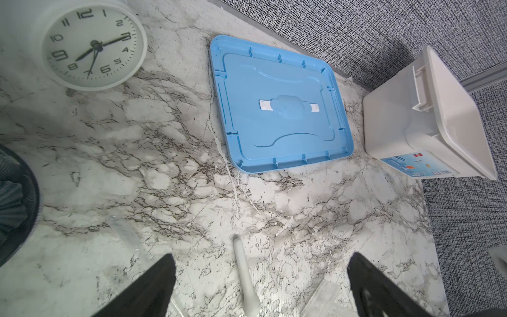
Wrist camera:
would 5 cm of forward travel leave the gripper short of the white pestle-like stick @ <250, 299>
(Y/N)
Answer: Y.
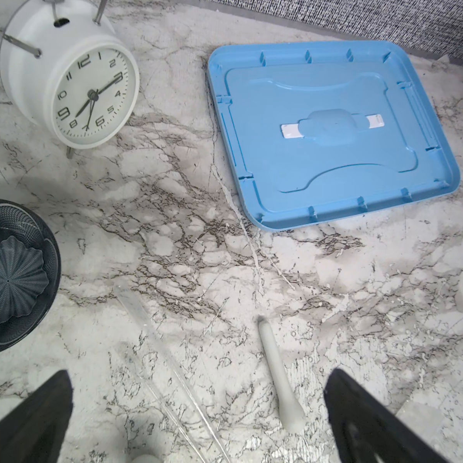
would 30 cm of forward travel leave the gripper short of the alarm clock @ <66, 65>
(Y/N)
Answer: N.
